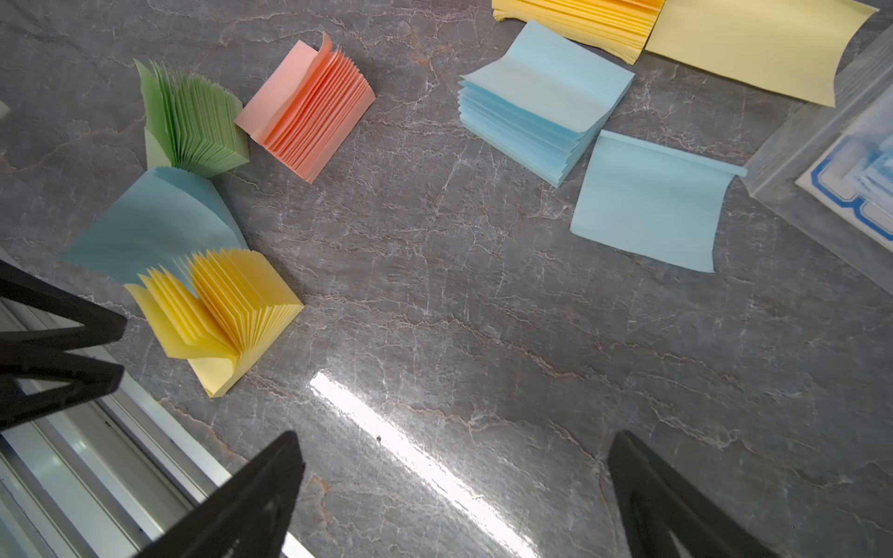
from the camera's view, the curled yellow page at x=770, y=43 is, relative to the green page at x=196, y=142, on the right.
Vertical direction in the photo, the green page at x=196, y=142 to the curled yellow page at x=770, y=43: up.
